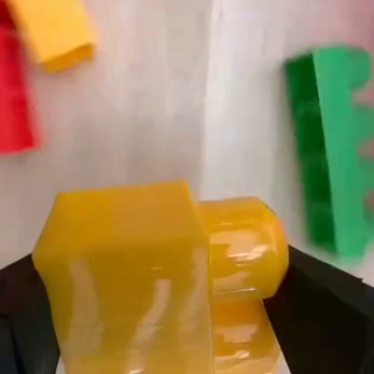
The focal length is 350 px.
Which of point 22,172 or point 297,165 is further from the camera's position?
point 297,165

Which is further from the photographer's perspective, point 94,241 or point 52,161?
point 52,161

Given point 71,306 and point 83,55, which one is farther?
point 83,55

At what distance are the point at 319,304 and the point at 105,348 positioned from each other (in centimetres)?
4.8

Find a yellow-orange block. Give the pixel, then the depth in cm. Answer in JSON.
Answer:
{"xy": [160, 275], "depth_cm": 7.5}

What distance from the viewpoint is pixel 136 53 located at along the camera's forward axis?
20.7cm

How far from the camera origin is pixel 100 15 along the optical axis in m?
0.199

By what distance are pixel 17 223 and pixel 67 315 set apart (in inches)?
6.09

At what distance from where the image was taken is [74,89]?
20.2 centimetres

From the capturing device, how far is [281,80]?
230 millimetres

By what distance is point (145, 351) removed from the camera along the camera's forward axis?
0.263 feet

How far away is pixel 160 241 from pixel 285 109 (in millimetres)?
184

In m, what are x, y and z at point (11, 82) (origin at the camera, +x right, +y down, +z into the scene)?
(-0.090, -0.054, 0.169)

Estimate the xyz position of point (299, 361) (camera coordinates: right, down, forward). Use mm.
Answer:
(26, 41, 86)

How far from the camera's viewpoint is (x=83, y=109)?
0.205 meters

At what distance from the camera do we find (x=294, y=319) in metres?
0.087

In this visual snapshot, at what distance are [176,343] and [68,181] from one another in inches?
6.01

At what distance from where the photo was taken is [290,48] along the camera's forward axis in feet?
0.747
